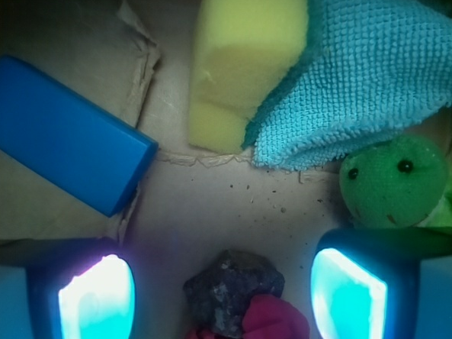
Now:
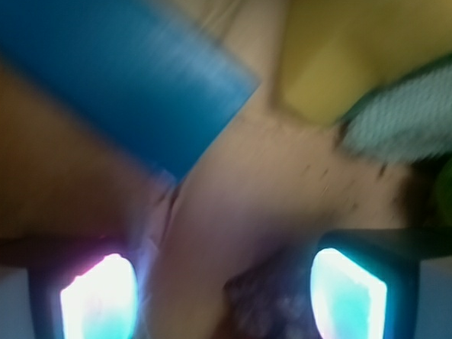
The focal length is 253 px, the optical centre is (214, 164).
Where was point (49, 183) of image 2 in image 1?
[70, 215]
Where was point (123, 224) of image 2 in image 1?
[120, 239]
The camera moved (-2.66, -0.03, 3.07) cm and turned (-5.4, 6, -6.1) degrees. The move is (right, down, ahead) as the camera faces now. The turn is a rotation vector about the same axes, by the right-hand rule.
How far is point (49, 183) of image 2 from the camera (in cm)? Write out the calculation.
Match in image 1: (70, 215)
Lens distortion: too large to triangulate
Depth ≈ 6.4 cm
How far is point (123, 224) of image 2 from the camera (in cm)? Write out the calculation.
Match in image 1: (120, 239)
Lens distortion: small
Corrected for the turn = (120, 239) rotated by (5.4, -6, 6.1) degrees = (84, 205)
Disparity in x = 84 - 123 = -39 px
Pixels from centre = 84 - 214 = -130 px
Depth = (focal length * move right - pixels from centre * move ahead) / disparity = (253 * (-2.66) - (-130) * 3.07) / (-39) = (-672.98 - (-399.1)) / (-39) = -273.88 / (-39) = 7.0 cm
